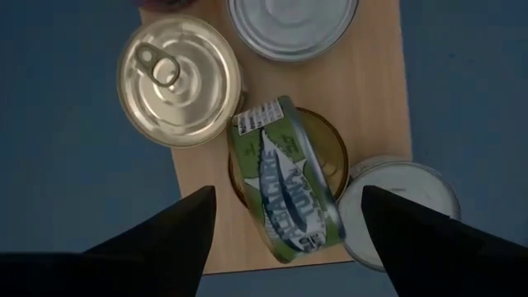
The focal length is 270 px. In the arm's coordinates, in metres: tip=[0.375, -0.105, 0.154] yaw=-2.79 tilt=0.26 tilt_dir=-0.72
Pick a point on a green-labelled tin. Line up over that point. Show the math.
Green-labelled tin: at (287, 192)
Going straight down, the gripper lands at: (292, 194)
Offset right in the picture ≈ -0.002 m
Offset up in the picture ≈ 0.001 m
Picture right, in the arm's axes = (cos(yaw), sin(yaw)) = (cos(-2.79), sin(-2.79)) = (-0.939, -0.344)
Picture up, in the arm's axes = (-sin(yaw), cos(yaw)) = (0.344, -0.939)
Move = offset right * picture right + offset up * picture up = -0.002 * (-0.939, -0.344) + 0.001 * (0.344, -0.939) = (0.002, 0.000) m
Target = tip + move = (0.375, -0.105) + (0.002, 0.000) = (0.377, -0.105) m
Distance to move = sqrt(0.002^2 + 0.000^2) = 0.002 m
Lined up before the move (within 0.02 m)? 0.002 < 0.02, so yes
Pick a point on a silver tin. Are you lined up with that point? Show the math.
Silver tin: at (292, 25)
Going straight down, the gripper lands at: (292, 194)
Offset right in the picture ≈ -0.002 m
Offset up in the picture ≈ 0.084 m
Picture right, in the arm's axes = (cos(yaw), sin(yaw)) = (cos(-2.79), sin(-2.79)) = (-0.939, -0.344)
Picture up, in the arm's axes = (-sin(yaw), cos(yaw)) = (0.344, -0.939)
Move = offset right * picture right + offset up * picture up = -0.002 * (-0.939, -0.344) + 0.084 * (0.344, -0.939) = (0.031, -0.078) m
Target = tip + move = (0.375, -0.105) + (0.031, -0.078) = (0.406, -0.183) m
Distance to move = sqrt(0.031^2 + (-0.078)^2) = 0.084 m
Lined up (within 0.02 m)? 0.084 >= 0.02, so no
